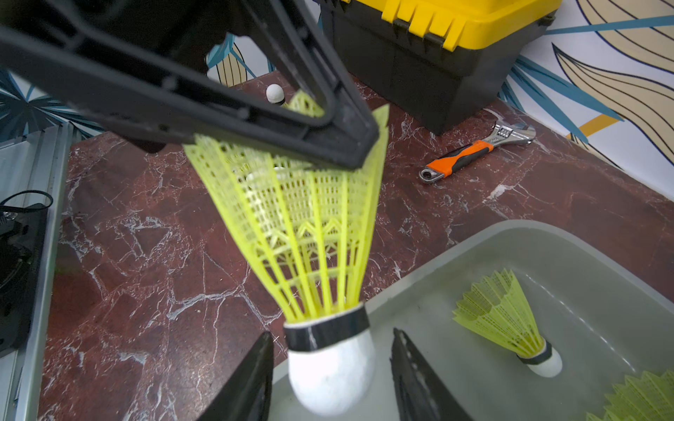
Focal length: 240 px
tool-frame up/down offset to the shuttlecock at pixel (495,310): Down 0.068 metres
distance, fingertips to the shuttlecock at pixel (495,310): 0.167 metres
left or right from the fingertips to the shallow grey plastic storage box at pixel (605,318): Right
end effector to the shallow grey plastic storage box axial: 0.087 metres
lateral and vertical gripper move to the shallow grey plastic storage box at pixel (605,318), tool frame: Right 0.242 metres, down 0.088 metres
